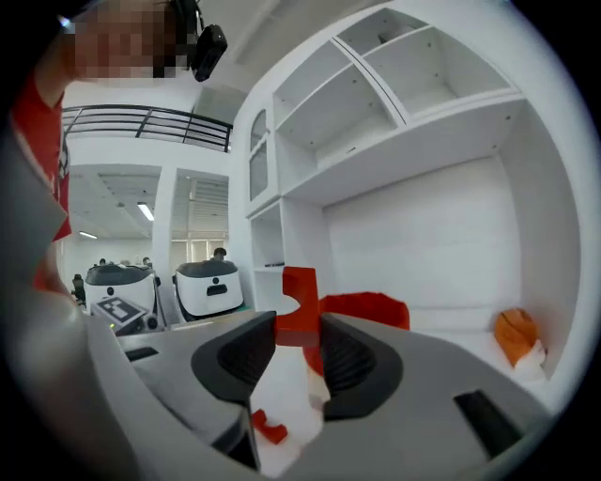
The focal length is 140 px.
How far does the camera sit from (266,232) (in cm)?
67.4

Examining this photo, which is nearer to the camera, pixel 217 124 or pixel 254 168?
pixel 254 168

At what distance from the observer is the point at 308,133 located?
0.519 meters

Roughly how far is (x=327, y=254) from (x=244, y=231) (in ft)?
3.195

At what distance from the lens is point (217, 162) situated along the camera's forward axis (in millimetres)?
1737

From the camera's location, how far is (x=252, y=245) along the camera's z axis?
0.621 m

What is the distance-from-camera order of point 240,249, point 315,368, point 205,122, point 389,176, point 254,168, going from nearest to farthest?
point 315,368
point 389,176
point 254,168
point 240,249
point 205,122

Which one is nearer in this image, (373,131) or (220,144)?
(373,131)

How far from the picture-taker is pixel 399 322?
15.9cm

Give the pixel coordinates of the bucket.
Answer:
[371, 309]

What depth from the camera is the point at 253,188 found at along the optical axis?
0.600 metres

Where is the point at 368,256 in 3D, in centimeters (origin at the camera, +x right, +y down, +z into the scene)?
(23.6, 6.4, 47.0)

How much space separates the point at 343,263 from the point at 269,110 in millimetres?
747

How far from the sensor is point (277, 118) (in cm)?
49.3

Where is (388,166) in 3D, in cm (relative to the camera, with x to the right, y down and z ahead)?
(22.1, -18.4, 30.6)

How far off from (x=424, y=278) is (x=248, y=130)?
105.8cm

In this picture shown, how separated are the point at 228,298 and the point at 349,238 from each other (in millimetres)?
1011

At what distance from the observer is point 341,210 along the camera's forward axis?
21.46 inches
